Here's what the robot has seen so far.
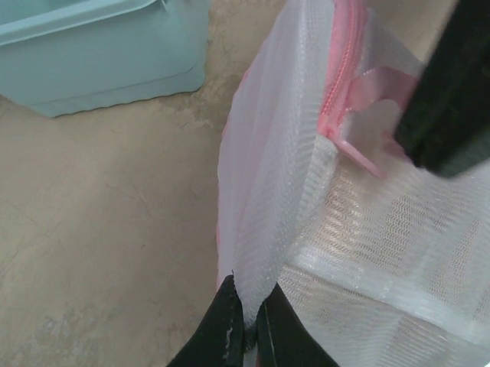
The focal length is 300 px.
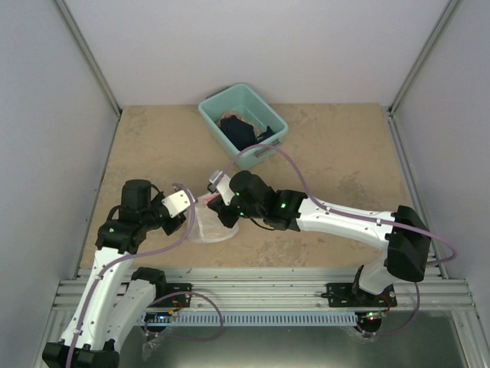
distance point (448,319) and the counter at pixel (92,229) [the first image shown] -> 0.333 meters
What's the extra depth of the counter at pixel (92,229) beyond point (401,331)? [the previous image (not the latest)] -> 0.219 meters
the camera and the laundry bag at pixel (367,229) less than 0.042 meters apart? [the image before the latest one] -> no
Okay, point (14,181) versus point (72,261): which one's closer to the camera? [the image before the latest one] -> point (72,261)
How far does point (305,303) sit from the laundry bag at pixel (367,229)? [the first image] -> 0.033 meters
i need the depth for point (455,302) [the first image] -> 0.120 meters
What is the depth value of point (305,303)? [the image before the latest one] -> 0.099 meters
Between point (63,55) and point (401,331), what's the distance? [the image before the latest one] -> 0.352 meters
